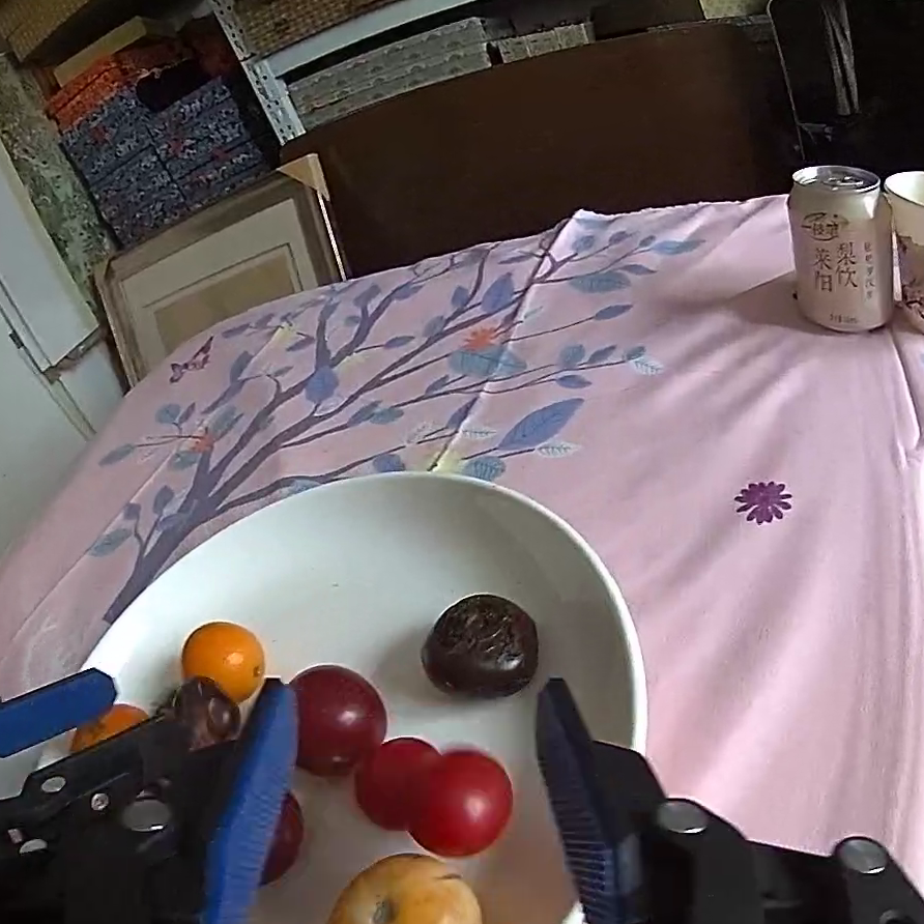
Which one's further back, the red tomato at column 462, row 812 or the large dimpled orange mandarin at column 220, row 653?
Answer: the large dimpled orange mandarin
How wide do my fingers need to spread to hold the dark fruit at column 485, row 643 in millimetres?
Answer: 40 mm
Tell me how far into the scene the dark fruit at column 485, row 643 sits, measured from the camera. (Unit: millimetres)
Answer: 212 mm
